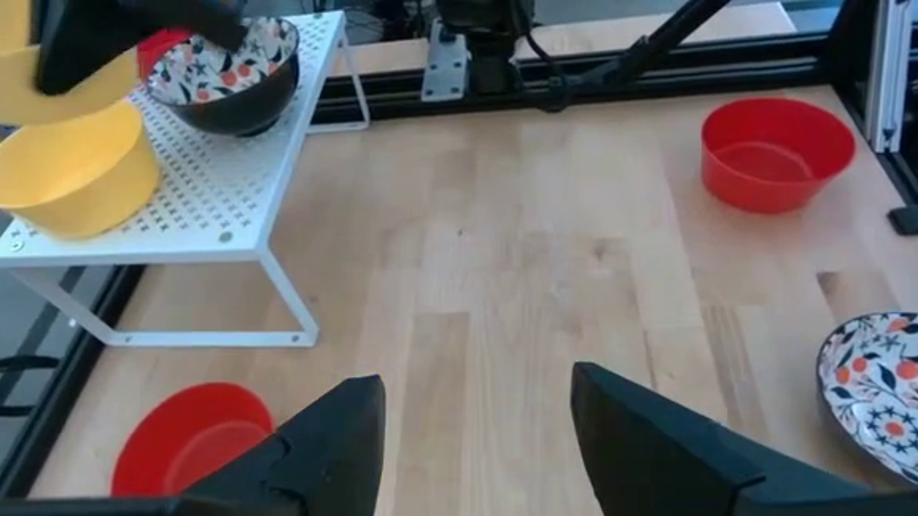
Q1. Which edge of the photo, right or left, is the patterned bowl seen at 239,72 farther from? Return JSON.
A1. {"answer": "right"}

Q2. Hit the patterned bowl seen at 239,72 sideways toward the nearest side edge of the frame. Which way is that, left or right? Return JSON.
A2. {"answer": "left"}

